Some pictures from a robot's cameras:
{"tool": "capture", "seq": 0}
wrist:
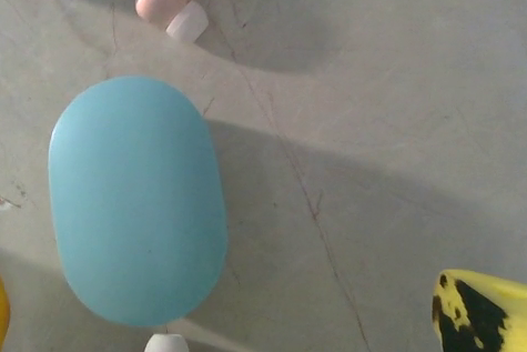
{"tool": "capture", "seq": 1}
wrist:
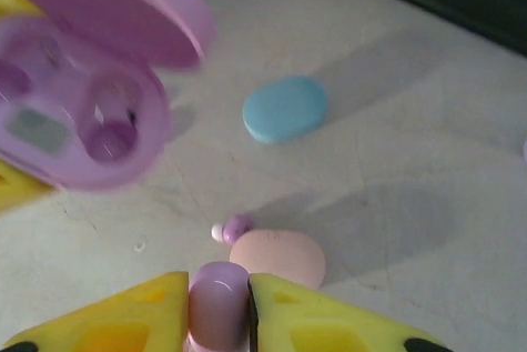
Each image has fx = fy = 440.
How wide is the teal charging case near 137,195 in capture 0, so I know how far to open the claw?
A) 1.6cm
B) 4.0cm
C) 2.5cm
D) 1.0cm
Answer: B
